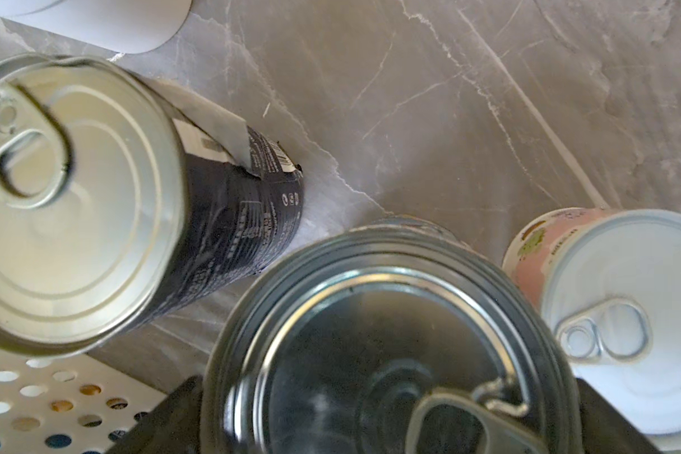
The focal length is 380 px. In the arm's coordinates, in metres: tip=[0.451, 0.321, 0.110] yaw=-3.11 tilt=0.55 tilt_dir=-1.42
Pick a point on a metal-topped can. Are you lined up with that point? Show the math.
Metal-topped can: pixel (100, 202)
Going straight down, the gripper lands at: (380, 398)
Offset right in the image ≈ -0.073 m
Offset up in the image ≈ 0.045 m
Image right, in the arm's axes = (cos(yaw), sin(yaw)) = (cos(-3.11), sin(-3.11)) = (-1.000, -0.032)
Image up, in the arm's axes = (-sin(yaw), cos(yaw)) = (0.032, -1.000)
Move = offset right * image right + offset up * image up = -0.073 * (-1.000, -0.032) + 0.045 * (0.032, -1.000) = (0.074, -0.043) m
Goal = tip + move = (0.451, 0.321) + (0.074, -0.043) = (0.525, 0.278) m
Distance to move = sqrt(0.074^2 + (-0.043)^2) = 0.086 m
Lined up (within 0.02 m)? 0.086 >= 0.02, so no
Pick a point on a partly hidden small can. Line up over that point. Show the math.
Partly hidden small can: pixel (642, 288)
Going straight down, the gripper lands at: (380, 398)
Offset right in the image ≈ 0.088 m
Offset up in the image ≈ 0.019 m
Image right, in the arm's axes = (cos(yaw), sin(yaw)) = (cos(-3.11), sin(-3.11)) = (-1.000, -0.032)
Image up, in the arm's axes = (-sin(yaw), cos(yaw)) = (0.032, -1.000)
Move = offset right * image right + offset up * image up = 0.088 * (-1.000, -0.032) + 0.019 * (0.032, -1.000) = (-0.087, -0.022) m
Goal = tip + move = (0.451, 0.321) + (-0.087, -0.022) = (0.364, 0.299) m
Distance to move = sqrt((-0.087)^2 + (-0.022)^2) = 0.090 m
Lined up to begin with (within 0.02 m)? 0.090 >= 0.02, so no
